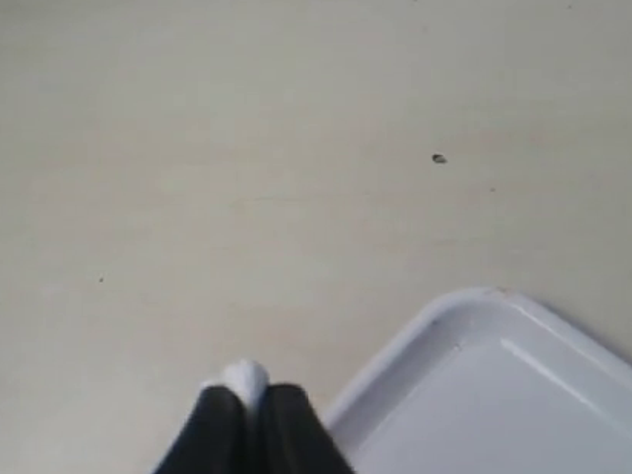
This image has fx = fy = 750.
I'm trying to tell which is farther from the camera, the spot at pixel [241, 350] or the spot at pixel [302, 149].
When the spot at pixel [241, 350] and the spot at pixel [302, 149] are compared by camera distance, the farther is the spot at pixel [302, 149].
I'm trying to tell which is farther from the camera, the spot at pixel [85, 322] or the spot at pixel [267, 407].
When the spot at pixel [85, 322] and the spot at pixel [267, 407] are compared by camera distance, the farther is the spot at pixel [85, 322].
I'm trying to tell which is farther from the camera, the spot at pixel [95, 132] or the spot at pixel [229, 347].
When the spot at pixel [95, 132] and the spot at pixel [229, 347] are compared by camera distance, the farther is the spot at pixel [95, 132].
If you measured straight from the spot at pixel [599, 393] to the spot at pixel [85, 322] with a ruler, what would you get? Measure in millimetres. Roughly is fine.
In the real scene, the spot at pixel [599, 393] and the spot at pixel [85, 322] are separated by 240 millimetres, point to point.
what depth is the spot at pixel [599, 393] at
Measure in millimetres. Roughly is fine.
The distance from the camera to the spot at pixel [599, 393] is 270 millimetres.
Distance of the spot at pixel [267, 407] relative to the spot at pixel [229, 347]? Measure in millimetres. Roughly is fine.
The vector from the spot at pixel [229, 347] to the spot at pixel [267, 407] has a length of 238 millimetres.
